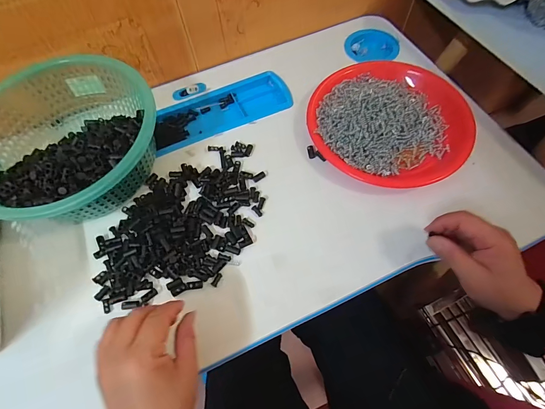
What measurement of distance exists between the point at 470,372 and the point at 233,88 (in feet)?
2.66

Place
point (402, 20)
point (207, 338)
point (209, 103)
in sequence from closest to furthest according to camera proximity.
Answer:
1. point (207, 338)
2. point (209, 103)
3. point (402, 20)

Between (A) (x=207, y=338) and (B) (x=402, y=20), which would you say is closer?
(A) (x=207, y=338)

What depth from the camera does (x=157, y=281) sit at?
1.223 feet

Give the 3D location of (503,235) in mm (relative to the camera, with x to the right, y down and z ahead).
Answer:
(219, 29, 291)

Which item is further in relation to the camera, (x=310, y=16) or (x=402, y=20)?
(x=402, y=20)

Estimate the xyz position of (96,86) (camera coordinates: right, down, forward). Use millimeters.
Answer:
(-257, -172, 457)

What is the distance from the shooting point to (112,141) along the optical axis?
39.7 centimetres

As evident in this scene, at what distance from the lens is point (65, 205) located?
332mm

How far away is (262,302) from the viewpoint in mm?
364

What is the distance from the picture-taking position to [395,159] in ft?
1.40

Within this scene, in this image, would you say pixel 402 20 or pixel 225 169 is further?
pixel 402 20

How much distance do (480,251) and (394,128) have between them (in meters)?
0.19

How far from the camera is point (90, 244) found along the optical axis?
15.69 inches

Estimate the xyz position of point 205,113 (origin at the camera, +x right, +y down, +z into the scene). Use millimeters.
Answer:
(-110, -150, 512)

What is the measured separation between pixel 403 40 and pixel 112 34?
47.6 centimetres

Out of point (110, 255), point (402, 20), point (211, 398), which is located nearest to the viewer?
point (110, 255)

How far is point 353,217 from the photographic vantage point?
0.39m

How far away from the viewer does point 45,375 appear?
0.34 m

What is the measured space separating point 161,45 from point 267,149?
0.24 m

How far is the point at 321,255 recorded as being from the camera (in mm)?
385

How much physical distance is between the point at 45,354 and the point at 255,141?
361mm

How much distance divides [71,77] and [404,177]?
0.49 meters
